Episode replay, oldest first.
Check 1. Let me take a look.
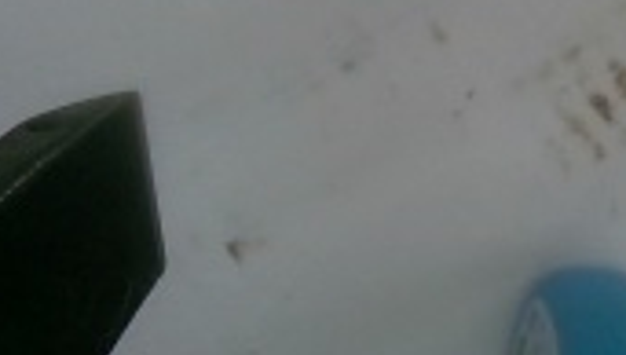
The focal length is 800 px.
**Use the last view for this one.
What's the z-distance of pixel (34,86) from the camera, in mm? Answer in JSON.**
{"answer_mm": 283}

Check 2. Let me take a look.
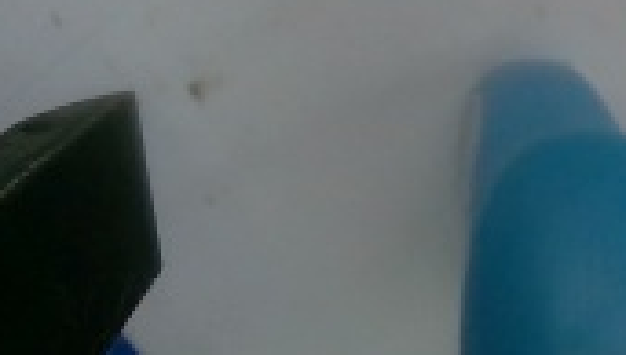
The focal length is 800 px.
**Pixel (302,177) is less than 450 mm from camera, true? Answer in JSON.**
{"answer": true}

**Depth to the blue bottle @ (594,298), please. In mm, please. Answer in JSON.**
{"answer_mm": 134}

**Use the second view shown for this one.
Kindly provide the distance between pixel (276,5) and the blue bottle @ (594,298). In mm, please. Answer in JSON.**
{"answer_mm": 194}

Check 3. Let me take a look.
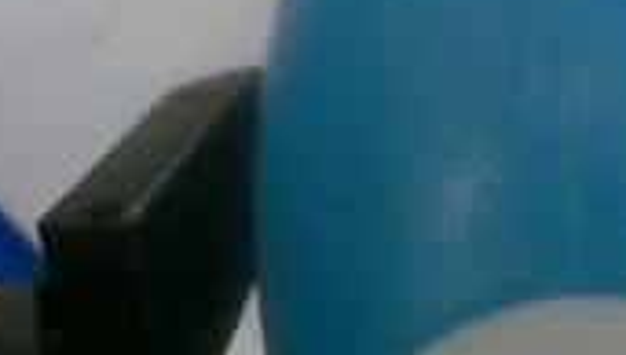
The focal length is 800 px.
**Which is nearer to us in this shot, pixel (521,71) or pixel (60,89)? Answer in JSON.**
{"answer": "pixel (521,71)"}

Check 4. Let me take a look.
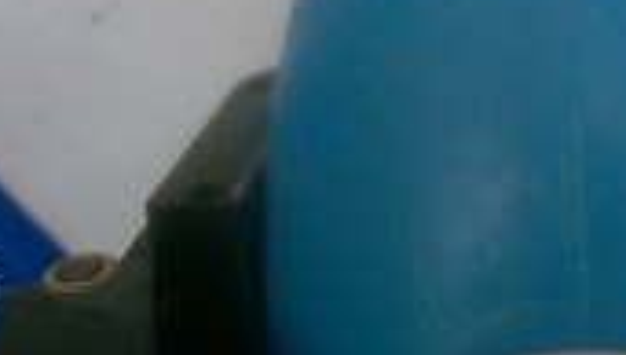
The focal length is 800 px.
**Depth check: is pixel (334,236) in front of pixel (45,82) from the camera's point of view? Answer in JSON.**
{"answer": true}

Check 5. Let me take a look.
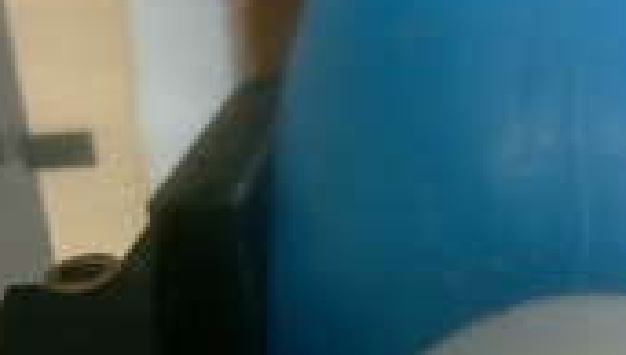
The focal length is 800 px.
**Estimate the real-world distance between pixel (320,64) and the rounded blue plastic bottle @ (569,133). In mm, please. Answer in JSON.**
{"answer_mm": 26}

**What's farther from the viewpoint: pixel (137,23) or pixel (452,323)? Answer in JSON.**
{"answer": "pixel (137,23)"}

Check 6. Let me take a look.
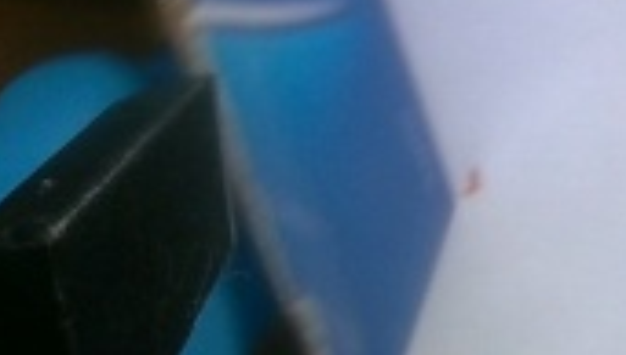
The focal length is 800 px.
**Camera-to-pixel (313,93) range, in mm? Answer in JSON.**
{"answer_mm": 206}

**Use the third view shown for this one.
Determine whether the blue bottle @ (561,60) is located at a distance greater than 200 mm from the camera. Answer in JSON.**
{"answer": false}

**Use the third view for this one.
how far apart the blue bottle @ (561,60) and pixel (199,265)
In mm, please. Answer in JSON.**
{"answer_mm": 45}

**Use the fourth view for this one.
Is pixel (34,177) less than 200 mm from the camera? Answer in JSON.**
{"answer": false}

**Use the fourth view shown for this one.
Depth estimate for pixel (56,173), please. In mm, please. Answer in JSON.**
{"answer_mm": 260}

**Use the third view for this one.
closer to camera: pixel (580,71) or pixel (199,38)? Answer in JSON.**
{"answer": "pixel (580,71)"}

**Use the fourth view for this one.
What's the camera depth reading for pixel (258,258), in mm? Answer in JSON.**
{"answer_mm": 78}

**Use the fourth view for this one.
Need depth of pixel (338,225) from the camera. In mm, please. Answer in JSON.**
{"answer_mm": 71}

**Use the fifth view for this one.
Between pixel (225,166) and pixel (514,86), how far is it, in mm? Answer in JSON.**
{"answer_mm": 30}

